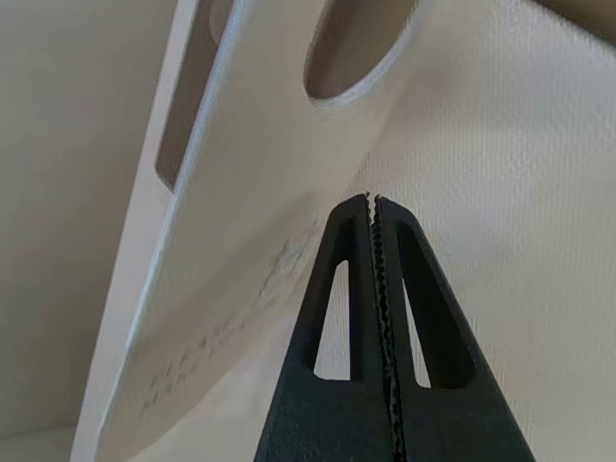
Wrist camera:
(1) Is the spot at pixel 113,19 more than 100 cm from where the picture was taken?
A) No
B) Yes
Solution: A) No
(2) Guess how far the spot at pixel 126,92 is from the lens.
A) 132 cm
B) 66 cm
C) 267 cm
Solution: B) 66 cm
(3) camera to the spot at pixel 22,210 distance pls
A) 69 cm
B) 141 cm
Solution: A) 69 cm
